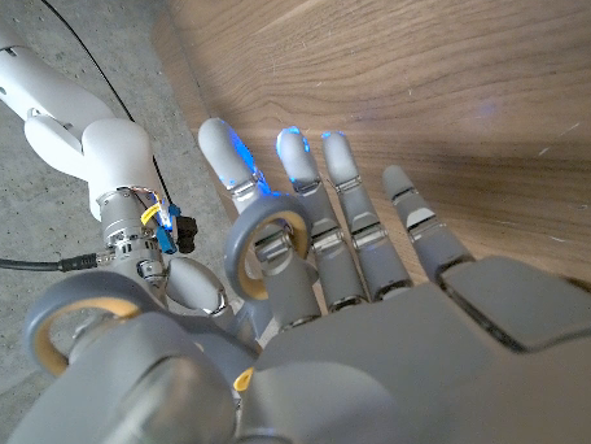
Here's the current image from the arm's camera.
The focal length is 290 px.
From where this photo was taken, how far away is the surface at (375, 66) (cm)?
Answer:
22.9 centimeters.
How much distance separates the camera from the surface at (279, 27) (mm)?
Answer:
306 millimeters.
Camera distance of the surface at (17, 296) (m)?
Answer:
0.703 meters.
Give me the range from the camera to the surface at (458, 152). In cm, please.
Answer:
20.2 centimeters.
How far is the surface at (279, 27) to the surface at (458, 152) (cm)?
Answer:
21.8 centimeters.
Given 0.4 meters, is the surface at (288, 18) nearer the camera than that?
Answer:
Yes.
